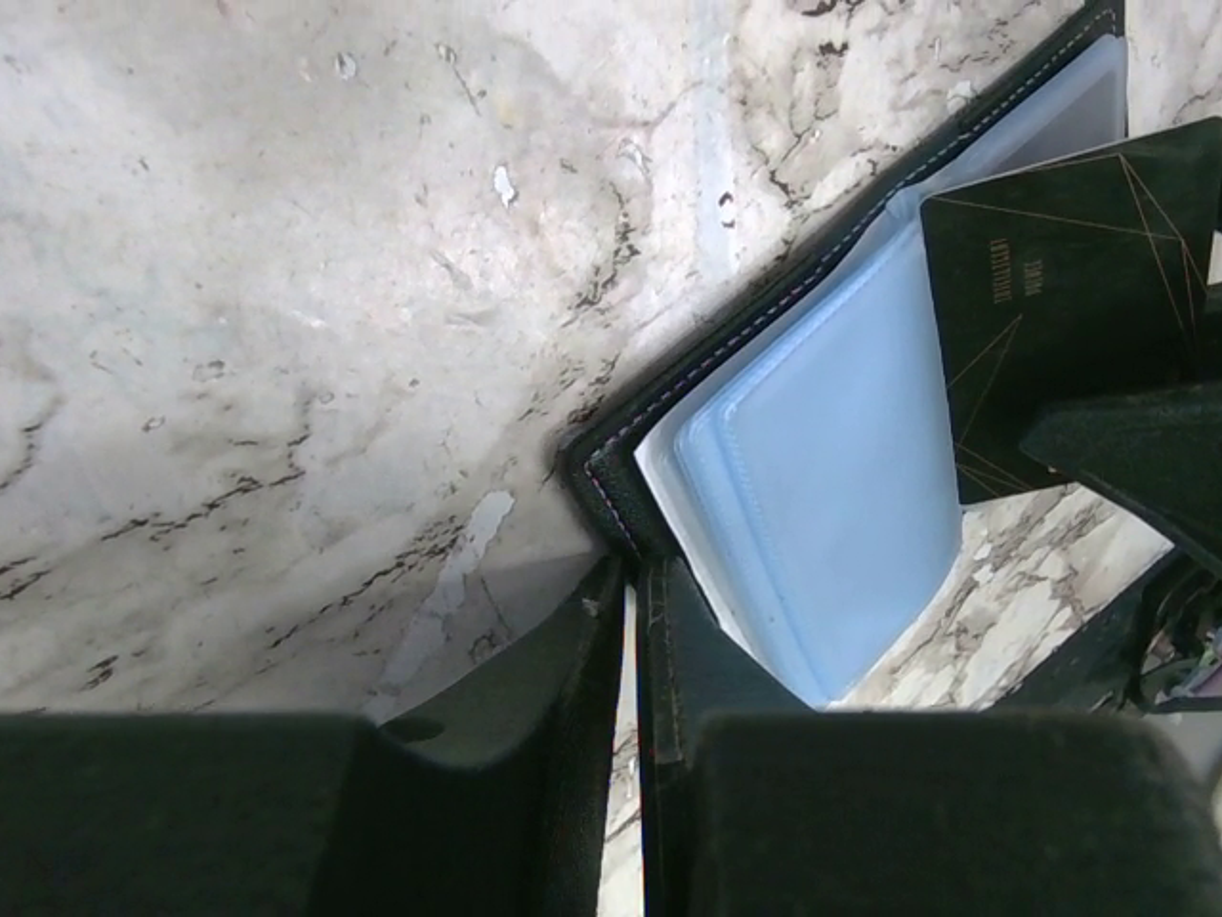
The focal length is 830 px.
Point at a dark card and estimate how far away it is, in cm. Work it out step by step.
Position in the image: (1066, 243)
Edge pixels: (941, 331), (1203, 295)
Span in pixels = √((1203 - 941)² + (331 - 295)²) = 264 px
Actual span ≈ 5.4 cm
Depth = focal length × actual span / span in pixels = 830 × 5.4 / 264 = 17.0 cm
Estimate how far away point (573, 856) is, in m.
0.08
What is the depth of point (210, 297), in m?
0.09
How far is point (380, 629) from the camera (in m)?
0.12
